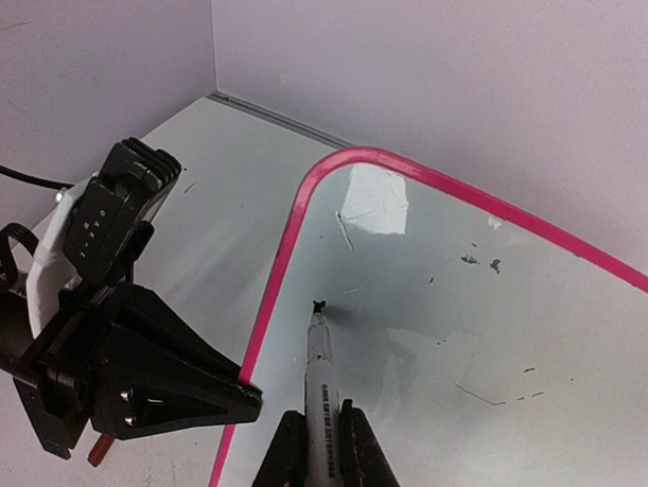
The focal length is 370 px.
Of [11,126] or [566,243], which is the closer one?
[566,243]

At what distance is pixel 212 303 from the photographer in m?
0.376

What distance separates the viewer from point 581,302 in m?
0.118

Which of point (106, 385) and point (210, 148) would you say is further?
point (210, 148)

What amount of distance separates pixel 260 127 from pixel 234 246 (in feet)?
0.804

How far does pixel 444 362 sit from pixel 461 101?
0.412 meters

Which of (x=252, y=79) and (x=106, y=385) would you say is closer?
(x=106, y=385)

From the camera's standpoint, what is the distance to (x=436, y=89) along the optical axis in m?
0.453

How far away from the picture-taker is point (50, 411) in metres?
0.112

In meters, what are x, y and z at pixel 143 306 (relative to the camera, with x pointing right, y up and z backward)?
(-0.089, -0.031, -0.165)

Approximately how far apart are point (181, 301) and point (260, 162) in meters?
0.241

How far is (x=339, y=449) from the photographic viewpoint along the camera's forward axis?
7.6cm

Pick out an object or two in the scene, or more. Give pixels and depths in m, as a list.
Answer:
- white marker (322,384): 0.106 m

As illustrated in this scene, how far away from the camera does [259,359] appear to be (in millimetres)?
165

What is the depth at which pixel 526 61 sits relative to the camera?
0.356 m

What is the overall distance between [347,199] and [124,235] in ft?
0.271

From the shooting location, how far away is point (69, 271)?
13.4cm

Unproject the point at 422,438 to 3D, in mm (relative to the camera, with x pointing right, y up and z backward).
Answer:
(46, -91, -150)
